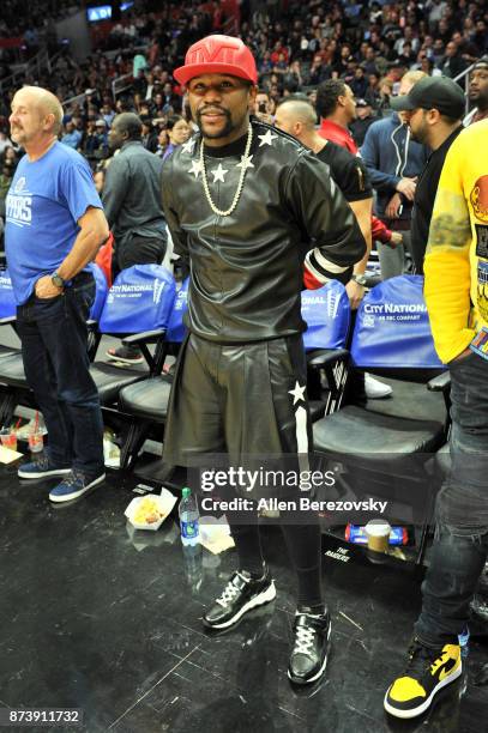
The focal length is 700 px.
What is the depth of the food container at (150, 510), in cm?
283.6
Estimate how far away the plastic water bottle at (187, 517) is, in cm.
263.5
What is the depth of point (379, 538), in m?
2.531
